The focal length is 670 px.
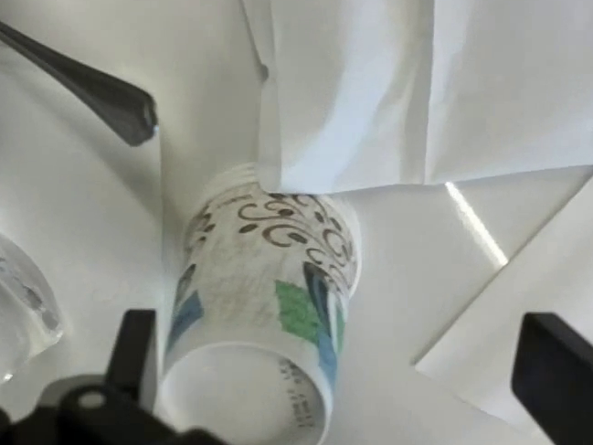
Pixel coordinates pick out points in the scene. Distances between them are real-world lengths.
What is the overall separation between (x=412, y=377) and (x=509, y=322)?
60 mm

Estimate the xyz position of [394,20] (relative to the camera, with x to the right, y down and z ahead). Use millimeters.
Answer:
(40, -85, 296)

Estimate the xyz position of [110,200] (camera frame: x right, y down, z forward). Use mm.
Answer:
(-95, -11, 335)

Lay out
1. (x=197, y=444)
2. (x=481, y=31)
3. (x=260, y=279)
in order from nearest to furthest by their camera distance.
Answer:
(x=197, y=444) < (x=260, y=279) < (x=481, y=31)

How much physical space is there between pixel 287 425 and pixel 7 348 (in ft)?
0.652

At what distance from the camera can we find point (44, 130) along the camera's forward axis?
323mm

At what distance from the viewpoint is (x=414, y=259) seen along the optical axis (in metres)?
0.351

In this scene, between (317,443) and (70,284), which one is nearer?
(317,443)

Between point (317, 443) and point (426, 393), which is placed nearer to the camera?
point (317, 443)

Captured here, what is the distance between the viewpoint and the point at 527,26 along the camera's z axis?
298 millimetres

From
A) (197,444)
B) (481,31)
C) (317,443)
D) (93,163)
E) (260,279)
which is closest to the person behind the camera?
(197,444)

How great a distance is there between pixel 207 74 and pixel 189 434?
24.0 centimetres

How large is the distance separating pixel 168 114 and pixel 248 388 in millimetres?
152

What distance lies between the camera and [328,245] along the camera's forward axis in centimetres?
30.7

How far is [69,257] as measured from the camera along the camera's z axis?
1.168ft

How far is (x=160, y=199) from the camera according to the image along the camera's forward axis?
330mm

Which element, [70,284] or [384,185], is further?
[70,284]

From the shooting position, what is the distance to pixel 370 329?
37.1 centimetres

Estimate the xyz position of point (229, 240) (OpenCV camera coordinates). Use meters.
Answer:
(-0.028, 0.008, 0.281)

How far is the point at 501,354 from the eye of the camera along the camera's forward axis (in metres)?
0.372

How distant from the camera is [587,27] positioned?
29.9 centimetres

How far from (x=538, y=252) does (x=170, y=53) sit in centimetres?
20.2

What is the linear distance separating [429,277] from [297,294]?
0.119m
